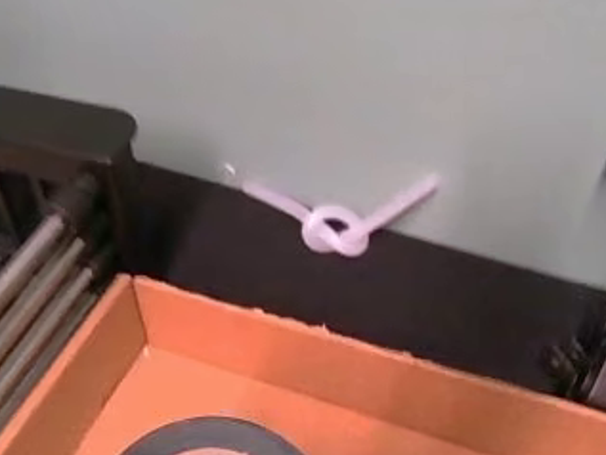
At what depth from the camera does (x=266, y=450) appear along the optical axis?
7.29 inches

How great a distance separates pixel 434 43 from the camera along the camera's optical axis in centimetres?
29.2

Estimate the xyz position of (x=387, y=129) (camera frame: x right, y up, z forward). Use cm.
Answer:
(3.6, 4.2, 32.8)

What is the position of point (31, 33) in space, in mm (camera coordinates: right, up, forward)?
(-138, 98, 385)

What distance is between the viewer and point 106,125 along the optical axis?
282 mm

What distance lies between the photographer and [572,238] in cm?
32.4

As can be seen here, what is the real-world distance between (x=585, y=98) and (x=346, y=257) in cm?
12.6

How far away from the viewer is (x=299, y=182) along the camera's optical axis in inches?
14.63

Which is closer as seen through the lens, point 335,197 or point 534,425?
point 534,425

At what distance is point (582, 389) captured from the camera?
0.26m

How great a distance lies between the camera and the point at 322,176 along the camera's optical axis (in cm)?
36.2

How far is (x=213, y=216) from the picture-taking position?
14.82 inches

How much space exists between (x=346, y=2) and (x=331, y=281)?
0.12 metres

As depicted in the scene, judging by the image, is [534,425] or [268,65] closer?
[534,425]

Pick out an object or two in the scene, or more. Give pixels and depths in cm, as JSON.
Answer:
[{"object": "brown box", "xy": [473, 452], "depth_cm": 27.5}]

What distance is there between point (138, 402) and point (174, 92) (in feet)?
0.50

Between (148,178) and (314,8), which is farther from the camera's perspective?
(148,178)

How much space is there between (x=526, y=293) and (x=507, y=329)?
25 millimetres
